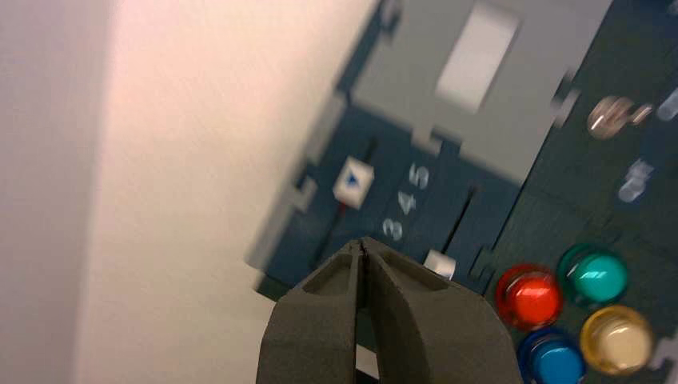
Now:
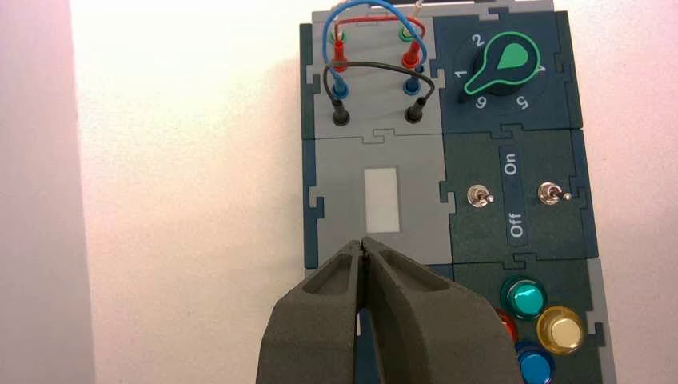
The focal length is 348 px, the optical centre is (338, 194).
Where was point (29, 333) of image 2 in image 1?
[24, 182]
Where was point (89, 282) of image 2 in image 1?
[108, 140]
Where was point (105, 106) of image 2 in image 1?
out of view
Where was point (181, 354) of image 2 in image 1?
[202, 257]
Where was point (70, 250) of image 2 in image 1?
[93, 93]
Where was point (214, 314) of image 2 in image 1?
[255, 221]
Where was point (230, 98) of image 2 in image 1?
out of view
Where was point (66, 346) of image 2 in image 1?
[65, 209]
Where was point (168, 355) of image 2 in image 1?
[186, 254]
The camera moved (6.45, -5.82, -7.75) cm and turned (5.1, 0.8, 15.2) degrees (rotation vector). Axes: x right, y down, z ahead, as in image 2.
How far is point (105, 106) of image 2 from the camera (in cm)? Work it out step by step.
Same point in image 1: out of view, so can't triangulate
Depth by eye ≈ 36.9 cm
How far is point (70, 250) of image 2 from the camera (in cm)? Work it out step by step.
Same point in image 1: (93, 93)
Lens distortion: small
Without the rotation = (93, 93) rotated by (-5.1, -0.8, -15.2) degrees = (75, 192)
Shift in y = 192 - 250 = -58 px
Pixels from centre = 192 - 194 = -2 px
Depth = (focal length × move down - pixels from centre × move ahead) / shift = (348 × (-5.82) - (-2) × (-7.75)) / (-58) = (-2025.36 - 15.5) / (-58) = -2040.86 / (-58) = 35.2 cm
